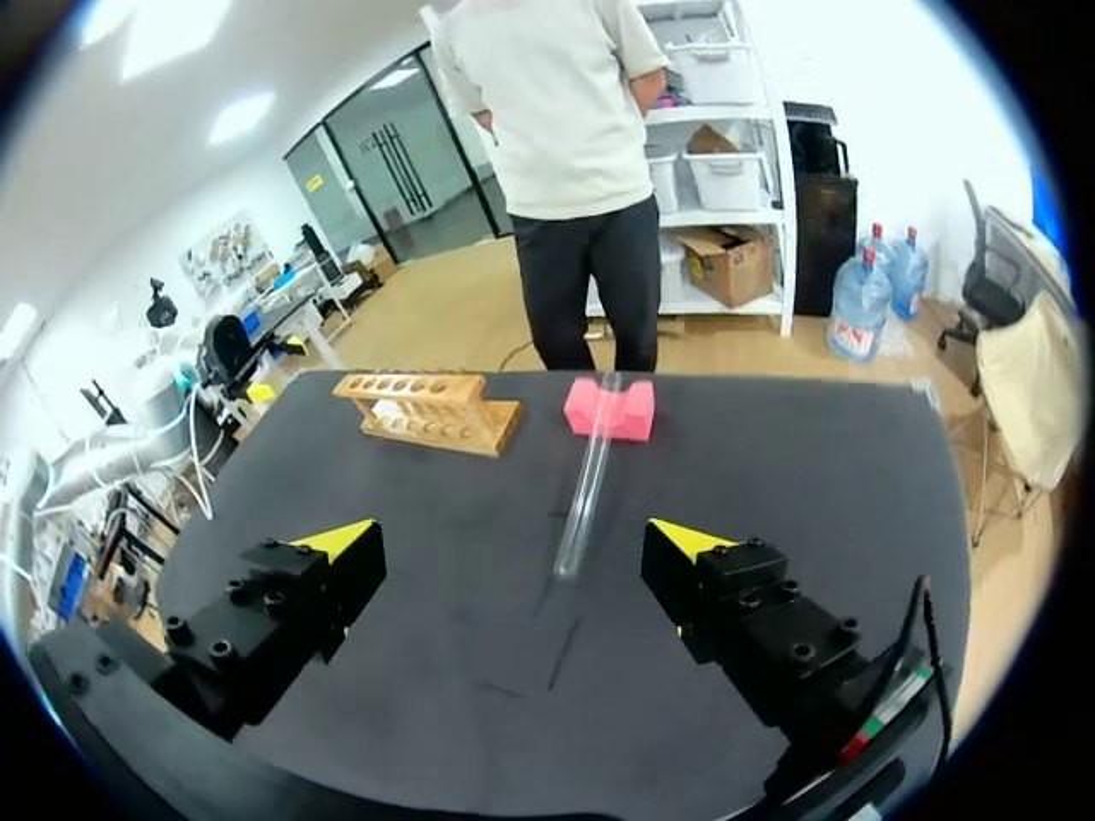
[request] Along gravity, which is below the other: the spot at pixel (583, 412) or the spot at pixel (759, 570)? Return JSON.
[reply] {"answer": "spot at pixel (583, 412)"}
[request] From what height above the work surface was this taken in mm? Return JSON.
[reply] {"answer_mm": 281}
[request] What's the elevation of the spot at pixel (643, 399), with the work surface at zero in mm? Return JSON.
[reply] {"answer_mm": 38}
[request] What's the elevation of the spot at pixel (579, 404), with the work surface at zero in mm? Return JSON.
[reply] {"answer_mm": 36}
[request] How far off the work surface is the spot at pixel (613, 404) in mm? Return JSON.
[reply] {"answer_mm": 24}
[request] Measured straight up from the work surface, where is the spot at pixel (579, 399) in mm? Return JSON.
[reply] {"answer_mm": 36}
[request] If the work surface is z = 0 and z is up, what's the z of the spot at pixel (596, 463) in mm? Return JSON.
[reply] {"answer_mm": 0}
